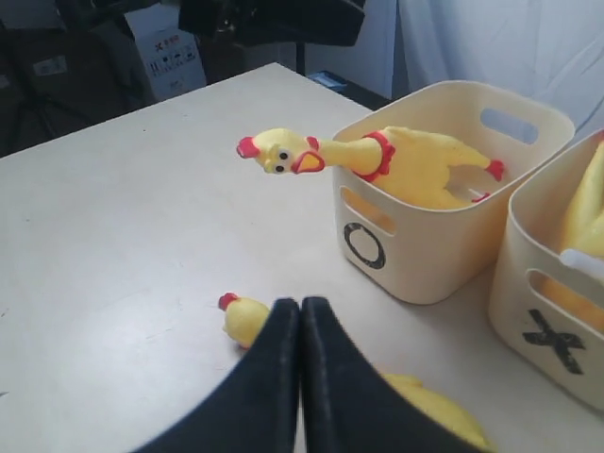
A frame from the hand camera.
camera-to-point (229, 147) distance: 79 cm.
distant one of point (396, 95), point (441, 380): Point (396, 95).
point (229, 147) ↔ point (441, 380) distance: 50 cm.
